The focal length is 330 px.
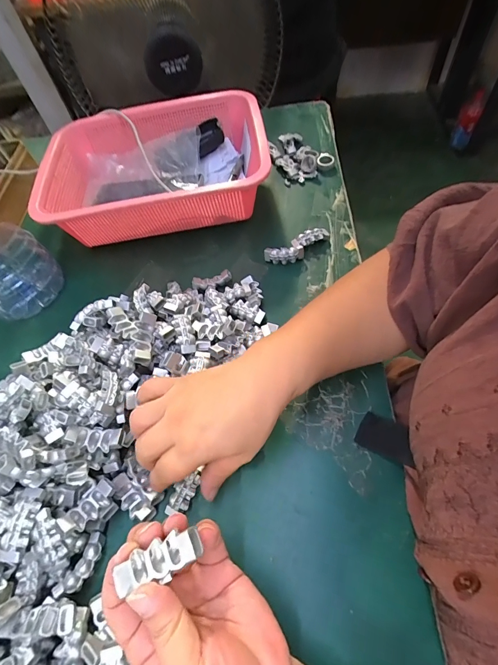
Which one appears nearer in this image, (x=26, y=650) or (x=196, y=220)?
(x=26, y=650)

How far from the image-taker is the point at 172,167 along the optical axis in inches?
18.31

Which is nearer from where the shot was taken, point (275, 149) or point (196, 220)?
point (196, 220)

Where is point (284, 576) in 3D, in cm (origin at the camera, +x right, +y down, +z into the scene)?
(2.7, 19.0, 26.1)

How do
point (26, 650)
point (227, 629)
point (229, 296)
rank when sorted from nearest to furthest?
point (227, 629), point (26, 650), point (229, 296)

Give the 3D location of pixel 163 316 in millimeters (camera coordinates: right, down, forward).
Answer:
(-91, -17, 356)

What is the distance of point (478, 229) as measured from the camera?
233mm

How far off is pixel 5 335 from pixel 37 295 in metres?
0.062

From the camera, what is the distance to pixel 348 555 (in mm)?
262

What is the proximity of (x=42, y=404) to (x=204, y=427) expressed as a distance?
0.514 ft

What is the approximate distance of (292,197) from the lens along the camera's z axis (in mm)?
490

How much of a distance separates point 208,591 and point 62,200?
478 millimetres

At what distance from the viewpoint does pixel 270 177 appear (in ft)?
1.656

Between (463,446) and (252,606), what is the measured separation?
15.8 cm

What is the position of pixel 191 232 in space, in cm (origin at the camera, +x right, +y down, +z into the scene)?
(-8.0, -14.1, 46.9)

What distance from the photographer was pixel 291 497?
28.9 centimetres

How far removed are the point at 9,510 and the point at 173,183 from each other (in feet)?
1.316

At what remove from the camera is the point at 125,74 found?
569 mm

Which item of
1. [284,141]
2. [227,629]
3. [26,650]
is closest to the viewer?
[227,629]

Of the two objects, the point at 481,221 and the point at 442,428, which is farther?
the point at 481,221

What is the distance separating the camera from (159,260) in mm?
455

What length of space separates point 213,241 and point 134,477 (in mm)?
308

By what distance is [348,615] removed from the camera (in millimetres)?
244
